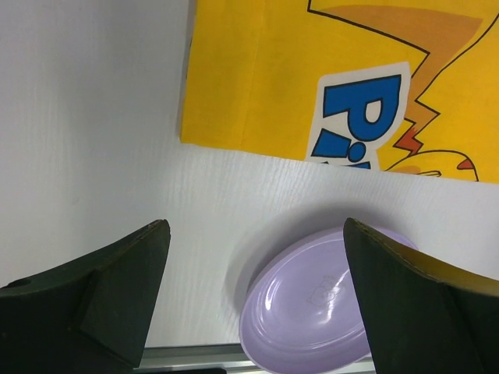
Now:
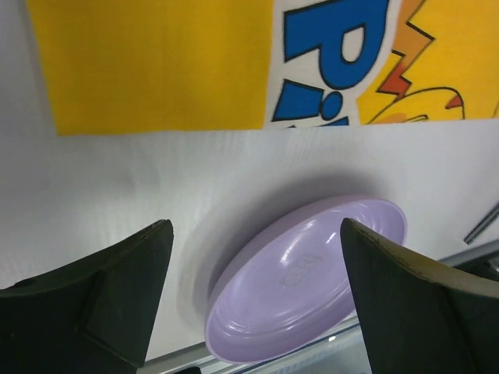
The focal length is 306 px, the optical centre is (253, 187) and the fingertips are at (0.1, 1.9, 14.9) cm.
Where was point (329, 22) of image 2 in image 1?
[356, 95]
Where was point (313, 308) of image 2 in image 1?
[338, 337]
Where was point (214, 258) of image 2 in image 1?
[254, 261]
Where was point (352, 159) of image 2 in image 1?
[375, 198]
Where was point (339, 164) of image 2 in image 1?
[364, 201]
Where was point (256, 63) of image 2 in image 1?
[304, 116]
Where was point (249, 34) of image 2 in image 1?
[301, 98]
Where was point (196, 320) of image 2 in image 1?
[234, 318]
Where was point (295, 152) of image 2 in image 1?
[328, 183]
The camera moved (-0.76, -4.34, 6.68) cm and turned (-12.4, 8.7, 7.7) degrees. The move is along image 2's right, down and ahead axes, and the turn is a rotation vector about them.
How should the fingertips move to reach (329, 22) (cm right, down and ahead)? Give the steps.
In image 1: (356, 95)
Lens distortion: small
With the camera's turn undone = (356, 95) rotated by (12.4, -8.7, -7.7) degrees = (295, 11)
Parallax in x = 295 − 329 = -34 px
Pixels from centre = 295 − 253 = 42 px
Depth = (focal length × move right − pixels from centre × move ahead) ÷ parallax = (306 × (-0.76) − 42 × 6.68) ÷ (-34) = (-232.56 − 280.56) ÷ (-34) = -513.12 ÷ (-34) = 15.1 cm
Right of the camera ≈ 3.8 cm
Down from the camera ≈ -8.3 cm
From the fingertips = (right, down, depth) − fingertips = (3.8, -8.3, 15.1) − (0.1, 1.9, 14.9) = (3.7, -10.2, 0.2) cm
Is that point where the fingertips would close? no
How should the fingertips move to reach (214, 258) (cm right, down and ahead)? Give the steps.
In image 1: (254, 261)
Lens distortion: small
With the camera's turn undone = (254, 261) rotated by (12.4, -8.7, -7.7) degrees = (213, 196)
Parallax in y = 196 − 258 = -62 px
Pixels from centre = 196 − 187 = 9 px
Depth = (focal length × move down − pixels from centre × move ahead) ÷ parallax = (306 × (-4.34) − 9 × 6.68) ÷ (-62) = (-1328.04 − 60.12) ÷ (-62) = -1388.16 ÷ (-62) = 22.4 cm
Right of the camera = (x − centre x) × depth ÷ focal length = (214 − 253) × 22.4 ÷ 306 = -2.9 cm
Down from the camera = (y − centre y) × depth ÷ focal length = (258 − 187) × 22.4 ÷ 306 = 5.2 cm
From the fingertips = (right, down, depth) − fingertips = (-2.9, 5.2, 22.4) − (0.1, 1.9, 14.9) = (-3.0, 3.3, 7.5) cm
Is that point where the fingertips would close? no
